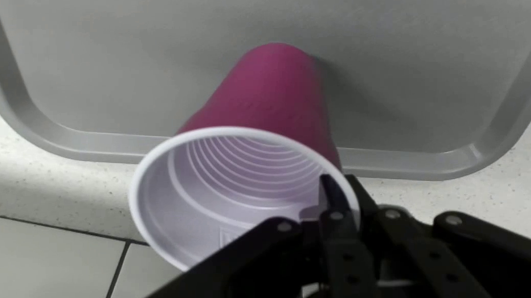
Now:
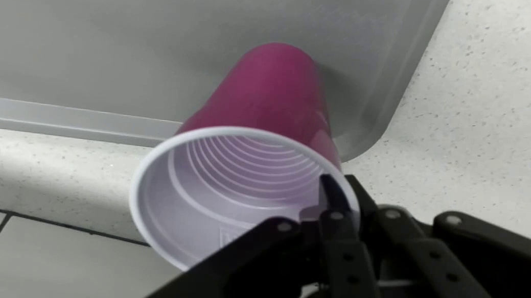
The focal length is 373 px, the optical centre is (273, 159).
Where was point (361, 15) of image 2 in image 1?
[501, 22]
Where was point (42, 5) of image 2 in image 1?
[180, 44]
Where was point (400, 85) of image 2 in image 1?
out of view
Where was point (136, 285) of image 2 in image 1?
out of view
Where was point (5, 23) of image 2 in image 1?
[144, 64]
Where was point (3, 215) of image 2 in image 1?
[123, 243]
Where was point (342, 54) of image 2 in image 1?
[475, 64]
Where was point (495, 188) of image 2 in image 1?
out of view
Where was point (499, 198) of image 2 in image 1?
out of view
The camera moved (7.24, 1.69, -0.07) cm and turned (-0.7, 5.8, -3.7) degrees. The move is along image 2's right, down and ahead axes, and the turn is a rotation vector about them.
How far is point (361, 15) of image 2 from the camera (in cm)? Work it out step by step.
In image 1: (501, 22)
Lens distortion: small
Without the rotation = (501, 22) rotated by (0.7, -5.8, 3.7) degrees = (461, 38)
Shift in x = 461 - 361 = 100 px
Pixels from centre = 461 - 273 = 188 px
Depth = (focal length * move right - pixels from centre * move ahead) / shift = (373 * 7.24 - 188 * (-0.07)) / 100 = (2700.52 - (-13.16)) / 100 = 2713.68 / 100 = 27.1 cm
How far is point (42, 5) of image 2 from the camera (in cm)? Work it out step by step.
In image 1: (180, 44)
Lens distortion: small
Without the rotation = (180, 44) rotated by (0.7, -5.8, 3.7) degrees = (146, 28)
Shift in x = 146 - 42 = 104 px
Pixels from centre = 146 - 273 = -127 px
Depth = (focal length * move right - pixels from centre * move ahead) / shift = (373 * 7.24 - (-127) * (-0.07)) / 104 = (2700.52 - 8.89) / 104 = 2691.63 / 104 = 25.9 cm
